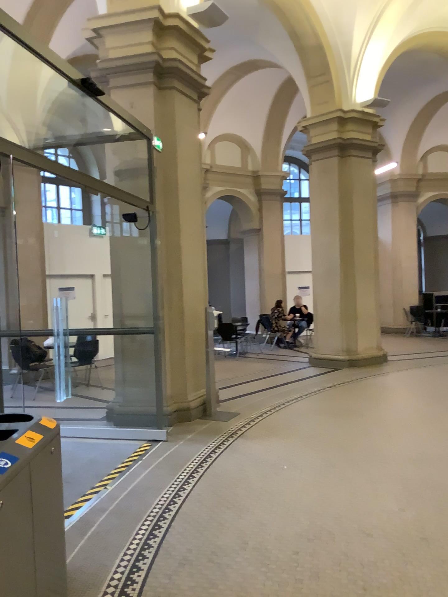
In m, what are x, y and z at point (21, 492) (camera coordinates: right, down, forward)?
(-0.71, 0.68, 1.74)

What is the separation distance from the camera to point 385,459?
14.3 ft

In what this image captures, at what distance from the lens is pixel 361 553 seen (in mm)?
2865

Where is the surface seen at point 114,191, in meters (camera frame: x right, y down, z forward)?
(-1.01, -0.96, 4.50)

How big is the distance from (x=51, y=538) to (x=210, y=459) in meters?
2.65

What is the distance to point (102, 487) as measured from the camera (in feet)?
12.8

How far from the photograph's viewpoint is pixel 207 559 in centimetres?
284

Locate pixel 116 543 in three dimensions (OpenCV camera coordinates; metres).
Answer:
(-0.67, 1.52, 3.05)

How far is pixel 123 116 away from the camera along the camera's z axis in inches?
183

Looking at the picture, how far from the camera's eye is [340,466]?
420 centimetres

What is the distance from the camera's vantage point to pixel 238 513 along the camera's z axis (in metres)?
3.39

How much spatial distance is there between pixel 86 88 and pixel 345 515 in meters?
3.72

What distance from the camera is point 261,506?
3492 mm

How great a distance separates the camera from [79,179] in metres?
3.89
